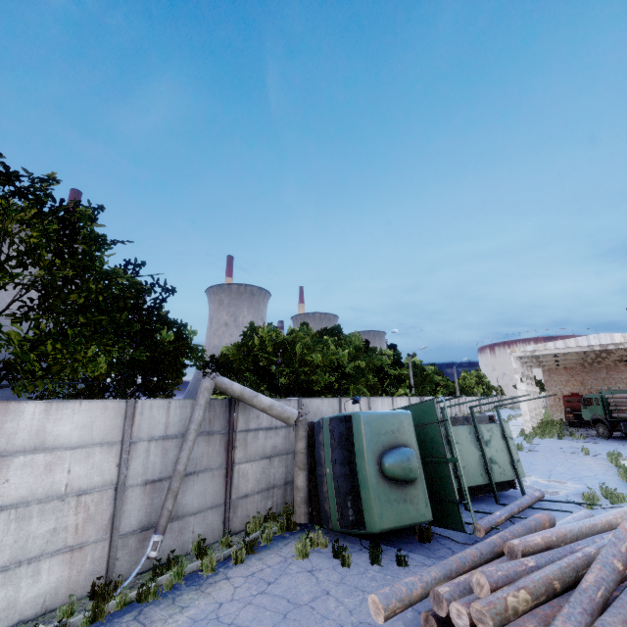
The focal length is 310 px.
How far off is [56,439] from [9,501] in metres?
1.11

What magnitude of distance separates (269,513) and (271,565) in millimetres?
2852

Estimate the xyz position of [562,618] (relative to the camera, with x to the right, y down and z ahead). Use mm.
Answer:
(3365, 4118, 4230)

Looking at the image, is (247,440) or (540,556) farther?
(247,440)

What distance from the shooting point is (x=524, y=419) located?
1201 inches

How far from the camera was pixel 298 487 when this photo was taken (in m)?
9.27

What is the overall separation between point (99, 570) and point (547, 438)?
33366 mm

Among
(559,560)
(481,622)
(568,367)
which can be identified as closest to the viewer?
(481,622)

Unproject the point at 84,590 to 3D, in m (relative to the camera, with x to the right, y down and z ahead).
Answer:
(-4.49, 5.43, 6.16)

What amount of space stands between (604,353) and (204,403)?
4173 cm

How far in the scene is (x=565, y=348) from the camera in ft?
97.3

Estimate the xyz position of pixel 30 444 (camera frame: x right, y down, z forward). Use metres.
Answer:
(-5.39, 2.49, 5.98)

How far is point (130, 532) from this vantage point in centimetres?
693

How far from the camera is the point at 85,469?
656 cm

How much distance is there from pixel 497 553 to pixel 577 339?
31098mm

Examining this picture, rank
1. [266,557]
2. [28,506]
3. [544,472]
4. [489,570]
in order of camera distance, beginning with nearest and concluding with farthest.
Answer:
[489,570] < [28,506] < [266,557] < [544,472]

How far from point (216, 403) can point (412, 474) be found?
5702mm

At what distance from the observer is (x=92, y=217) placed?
916 centimetres

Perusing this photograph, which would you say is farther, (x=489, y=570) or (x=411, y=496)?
(x=411, y=496)

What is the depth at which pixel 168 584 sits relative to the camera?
6379mm

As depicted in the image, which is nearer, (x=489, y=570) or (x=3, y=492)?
(x=489, y=570)

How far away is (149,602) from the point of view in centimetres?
595

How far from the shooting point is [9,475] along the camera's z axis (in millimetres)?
5672
